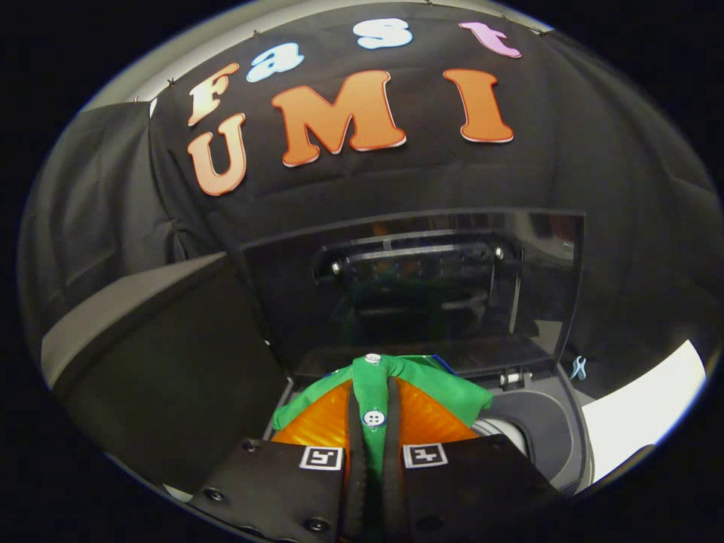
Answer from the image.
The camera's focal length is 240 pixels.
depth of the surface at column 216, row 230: 87.0cm
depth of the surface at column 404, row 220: 25.9cm
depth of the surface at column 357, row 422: 9.1cm
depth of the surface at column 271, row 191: 74.0cm
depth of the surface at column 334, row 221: 75.5cm
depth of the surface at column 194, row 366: 23.4cm
